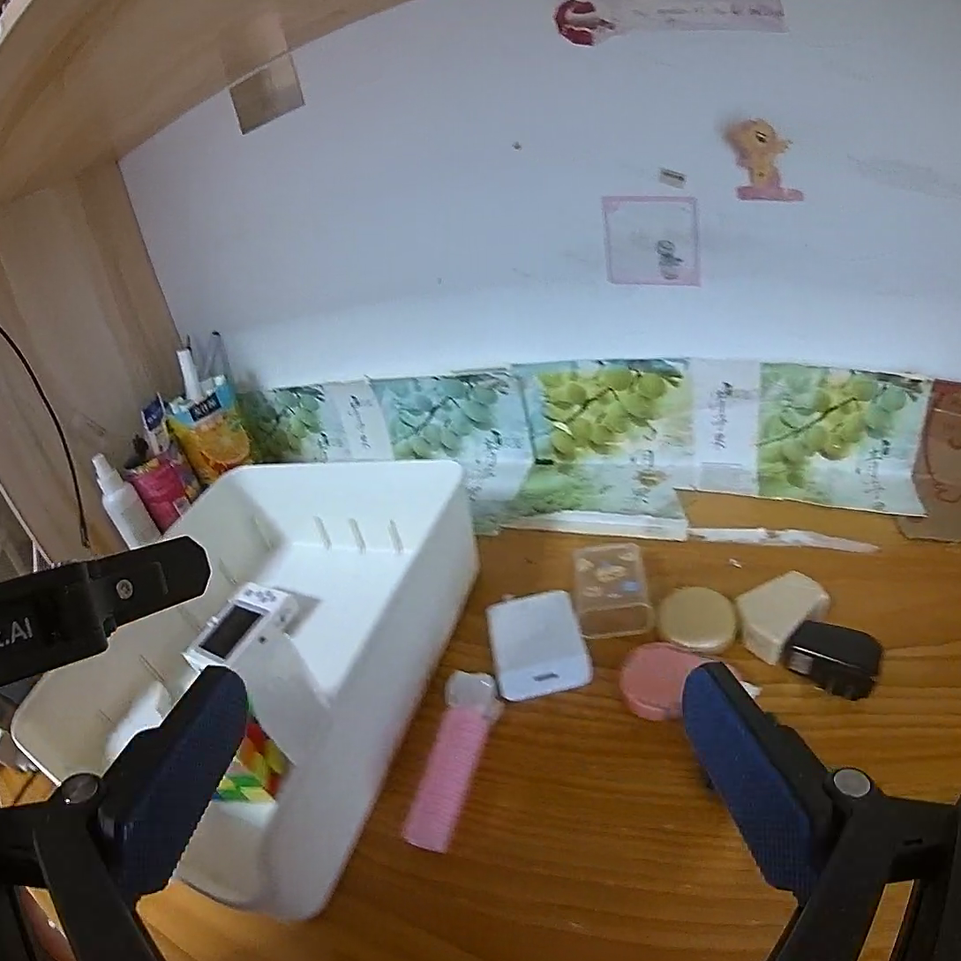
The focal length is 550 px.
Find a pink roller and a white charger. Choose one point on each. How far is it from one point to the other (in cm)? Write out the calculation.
Pink roller: at (431, 820), depth ≈ 24.5 cm
White charger: at (535, 637), depth ≈ 31.9 cm
Gap across the image ≈ 10.0 cm
Depth gap = 31.9 − 24.5 = 7.4 cm
Straight-line distance = √(gap across the image² + depth gap²) = √(10.0² + 7.4²) = 12.4 cm
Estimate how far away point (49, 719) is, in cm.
28.5
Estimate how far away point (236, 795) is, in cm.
28.4
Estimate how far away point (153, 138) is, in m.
0.421
